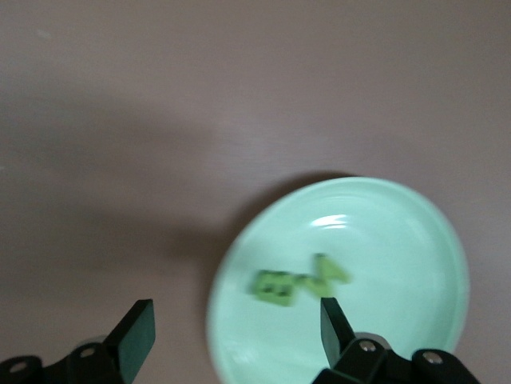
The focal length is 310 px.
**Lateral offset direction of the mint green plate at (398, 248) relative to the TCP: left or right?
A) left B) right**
B) right

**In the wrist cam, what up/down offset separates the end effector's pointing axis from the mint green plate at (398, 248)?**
up by 7 mm

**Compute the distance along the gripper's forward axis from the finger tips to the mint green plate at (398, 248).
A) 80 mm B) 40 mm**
A) 80 mm

